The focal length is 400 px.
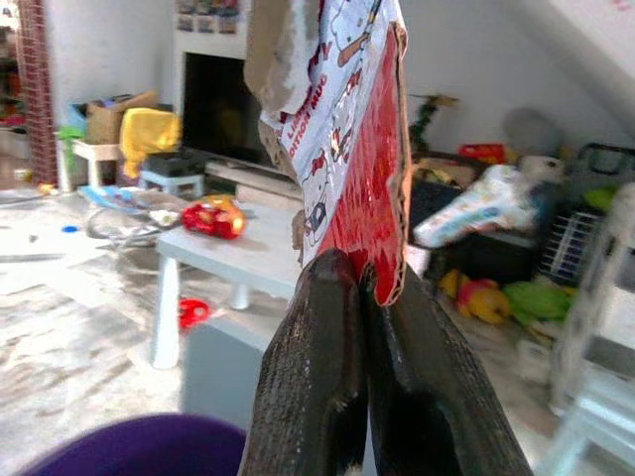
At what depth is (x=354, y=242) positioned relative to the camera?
0.324 ft

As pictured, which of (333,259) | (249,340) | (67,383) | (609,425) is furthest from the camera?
(67,383)

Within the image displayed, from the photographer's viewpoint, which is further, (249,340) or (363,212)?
(249,340)

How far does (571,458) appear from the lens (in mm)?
940

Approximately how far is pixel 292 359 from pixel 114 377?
51.30 inches

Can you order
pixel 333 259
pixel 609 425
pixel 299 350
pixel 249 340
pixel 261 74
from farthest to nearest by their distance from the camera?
pixel 609 425 > pixel 249 340 > pixel 261 74 > pixel 333 259 > pixel 299 350

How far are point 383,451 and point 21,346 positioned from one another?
149.8 cm

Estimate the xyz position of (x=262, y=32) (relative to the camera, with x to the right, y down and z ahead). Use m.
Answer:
(-0.024, -0.085, 0.171)

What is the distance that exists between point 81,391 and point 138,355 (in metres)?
0.18

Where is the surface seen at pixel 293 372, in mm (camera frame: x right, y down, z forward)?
(-4, 21, 60)

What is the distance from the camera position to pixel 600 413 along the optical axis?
92.2cm

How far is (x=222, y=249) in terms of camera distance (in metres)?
1.08

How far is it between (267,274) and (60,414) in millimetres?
651

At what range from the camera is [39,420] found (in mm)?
1002

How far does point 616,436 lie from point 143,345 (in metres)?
1.28

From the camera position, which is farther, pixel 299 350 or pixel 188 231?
pixel 188 231

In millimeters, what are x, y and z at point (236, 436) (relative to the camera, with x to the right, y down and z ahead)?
(-82, 208, 405)

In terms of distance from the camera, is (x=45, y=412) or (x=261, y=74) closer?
(x=261, y=74)

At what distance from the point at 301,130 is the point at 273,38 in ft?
0.13

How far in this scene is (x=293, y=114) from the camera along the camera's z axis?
0.18 m

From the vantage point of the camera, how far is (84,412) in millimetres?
1041

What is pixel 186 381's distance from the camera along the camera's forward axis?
521 mm

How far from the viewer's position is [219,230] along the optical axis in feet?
3.66
